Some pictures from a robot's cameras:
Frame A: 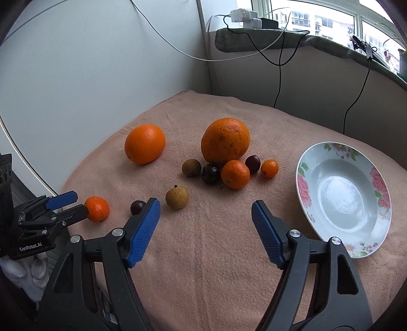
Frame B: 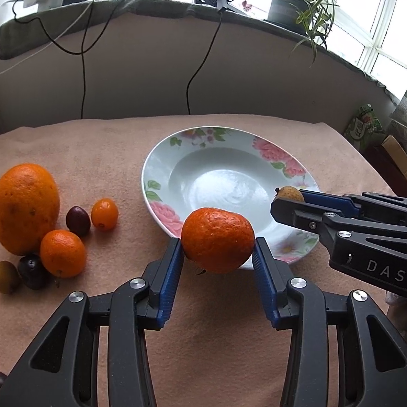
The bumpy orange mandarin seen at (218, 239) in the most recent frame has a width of 3.8cm.
